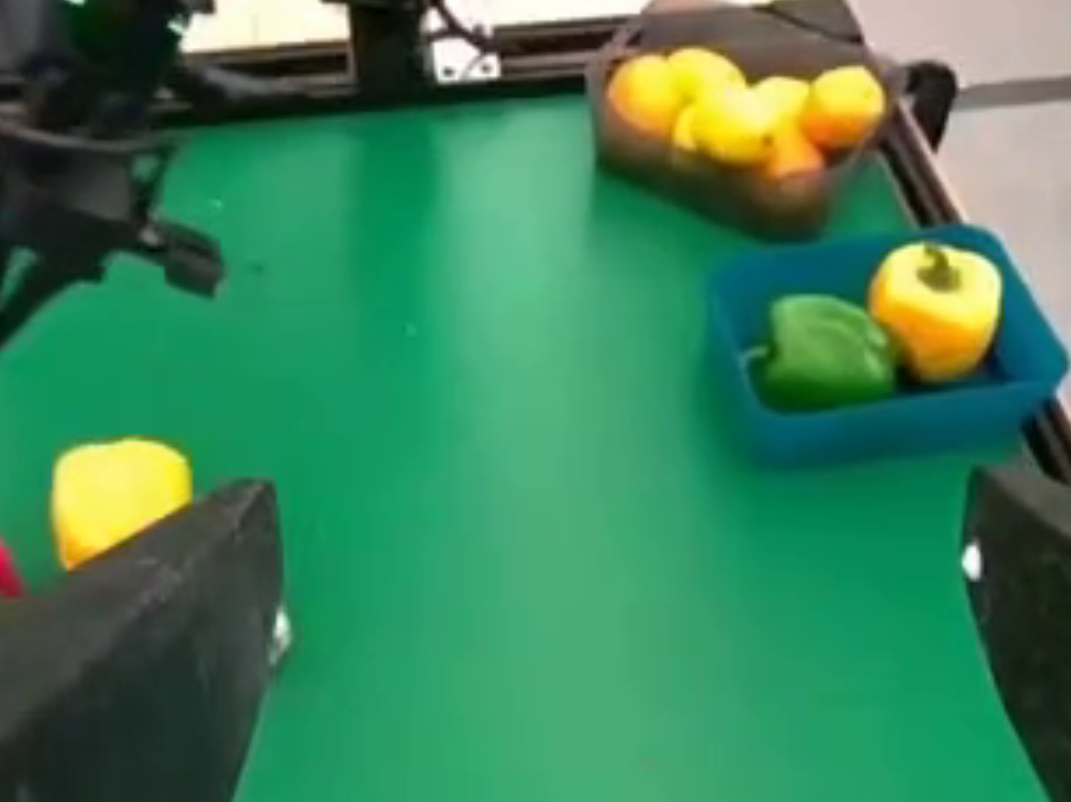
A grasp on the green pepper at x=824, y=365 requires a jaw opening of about 7.8 cm.
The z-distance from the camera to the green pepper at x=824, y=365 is 63.5 cm.
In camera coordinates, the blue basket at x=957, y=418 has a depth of 64.8 cm.
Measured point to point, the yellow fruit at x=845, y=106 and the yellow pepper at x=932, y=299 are 15.6 cm apart.
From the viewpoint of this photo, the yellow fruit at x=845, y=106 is 74.0 cm away.
